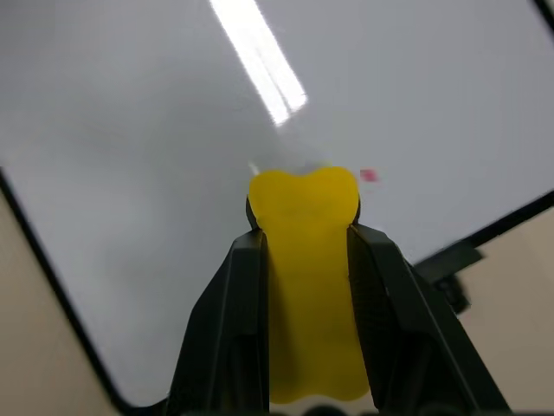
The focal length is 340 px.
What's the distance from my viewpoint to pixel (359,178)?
4.6 in
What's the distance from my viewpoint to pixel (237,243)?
3.3 in
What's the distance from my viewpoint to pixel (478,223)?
4.5 in
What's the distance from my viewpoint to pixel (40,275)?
4.7 in
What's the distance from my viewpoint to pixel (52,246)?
4.7 in
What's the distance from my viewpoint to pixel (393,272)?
2.7 in
